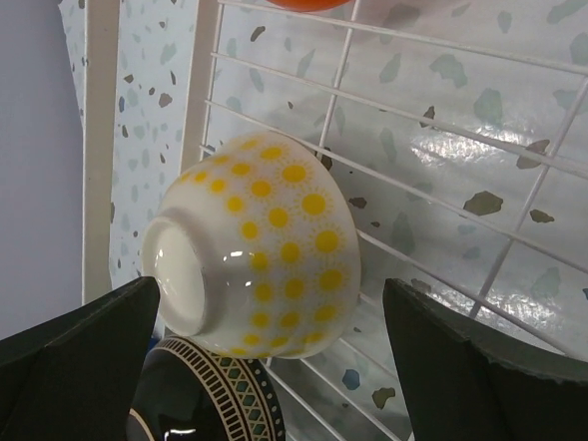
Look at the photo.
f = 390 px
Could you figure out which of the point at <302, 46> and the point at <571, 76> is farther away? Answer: The point at <302, 46>, it's more distant.
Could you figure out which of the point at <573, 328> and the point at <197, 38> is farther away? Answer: The point at <197, 38>, it's more distant.
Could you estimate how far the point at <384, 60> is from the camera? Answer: Depth: 193 mm.
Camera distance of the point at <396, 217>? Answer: I'd estimate 203 mm.
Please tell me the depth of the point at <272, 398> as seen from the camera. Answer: That's 217 mm.
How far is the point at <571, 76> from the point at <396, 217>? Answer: Estimated: 93 mm.
